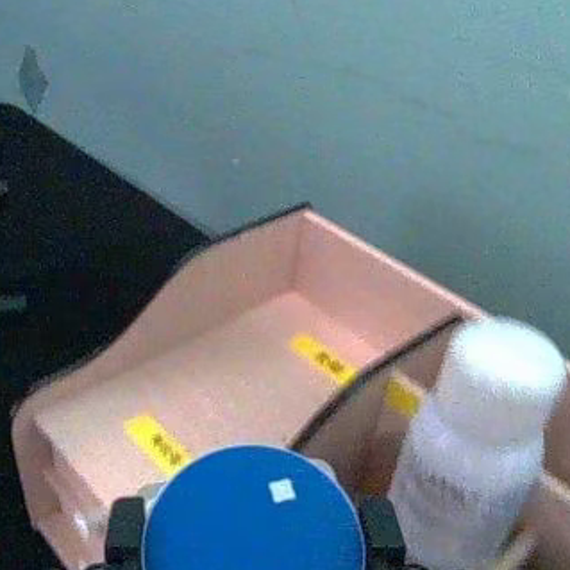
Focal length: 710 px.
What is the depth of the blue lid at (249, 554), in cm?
15.2
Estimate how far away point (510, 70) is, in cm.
36.5
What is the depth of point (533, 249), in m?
0.40
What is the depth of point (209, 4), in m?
0.52
